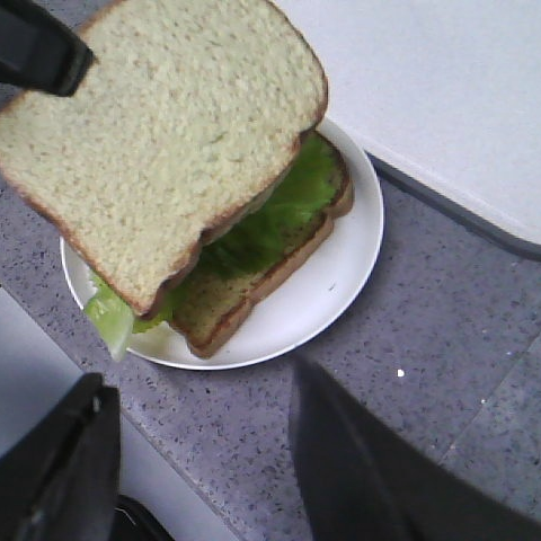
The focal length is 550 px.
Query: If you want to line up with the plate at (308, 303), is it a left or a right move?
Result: right
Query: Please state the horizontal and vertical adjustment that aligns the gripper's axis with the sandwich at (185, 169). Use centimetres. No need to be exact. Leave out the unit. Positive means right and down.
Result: [-1, -2]
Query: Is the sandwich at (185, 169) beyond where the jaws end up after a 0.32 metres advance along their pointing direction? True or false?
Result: false
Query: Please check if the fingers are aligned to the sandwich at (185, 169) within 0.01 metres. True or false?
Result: false
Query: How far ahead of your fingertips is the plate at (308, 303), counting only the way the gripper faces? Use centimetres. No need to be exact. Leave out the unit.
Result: 17
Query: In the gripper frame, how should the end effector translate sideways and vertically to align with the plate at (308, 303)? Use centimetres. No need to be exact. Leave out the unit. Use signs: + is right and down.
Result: [6, 6]
